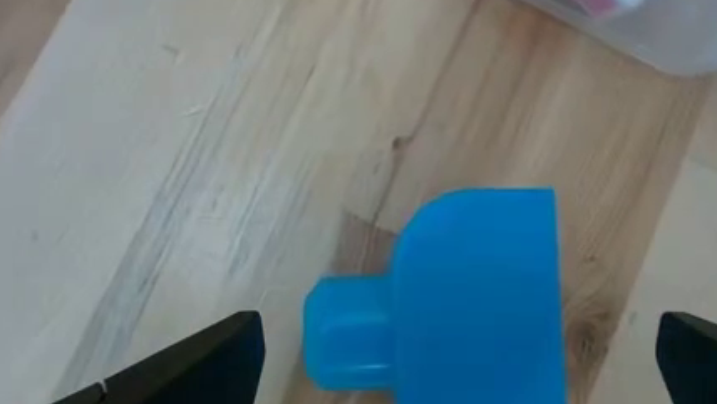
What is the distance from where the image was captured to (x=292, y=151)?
0.498ft

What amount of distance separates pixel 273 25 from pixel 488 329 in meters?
0.10

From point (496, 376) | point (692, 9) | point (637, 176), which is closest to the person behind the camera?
point (496, 376)

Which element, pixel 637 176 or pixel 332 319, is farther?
pixel 637 176

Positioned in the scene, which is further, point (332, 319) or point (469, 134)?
point (469, 134)

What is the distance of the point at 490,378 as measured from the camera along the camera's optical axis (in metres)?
0.11

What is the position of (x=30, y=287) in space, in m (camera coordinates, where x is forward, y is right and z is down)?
(0.145, -0.082, 0.022)

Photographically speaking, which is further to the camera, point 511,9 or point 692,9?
point 511,9

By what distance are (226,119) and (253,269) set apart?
0.04 metres

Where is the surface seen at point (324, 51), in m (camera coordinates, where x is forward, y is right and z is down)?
(0.157, -0.009, -0.042)

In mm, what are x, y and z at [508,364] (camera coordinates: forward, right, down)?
(110, 32, 34)

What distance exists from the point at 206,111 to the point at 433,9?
70 mm

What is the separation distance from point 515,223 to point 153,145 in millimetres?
97

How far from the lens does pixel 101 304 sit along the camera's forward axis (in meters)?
0.14

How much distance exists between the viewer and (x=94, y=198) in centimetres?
14.9

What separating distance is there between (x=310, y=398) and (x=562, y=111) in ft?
0.35

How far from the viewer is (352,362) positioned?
12.1cm

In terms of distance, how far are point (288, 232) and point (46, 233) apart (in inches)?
2.41

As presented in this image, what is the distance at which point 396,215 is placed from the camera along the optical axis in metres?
0.15

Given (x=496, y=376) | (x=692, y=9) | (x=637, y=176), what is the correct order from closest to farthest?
(x=496, y=376) → (x=692, y=9) → (x=637, y=176)

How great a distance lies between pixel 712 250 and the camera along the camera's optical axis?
0.15 meters

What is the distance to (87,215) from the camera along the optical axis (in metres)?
0.15

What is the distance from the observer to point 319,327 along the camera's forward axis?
0.12 m
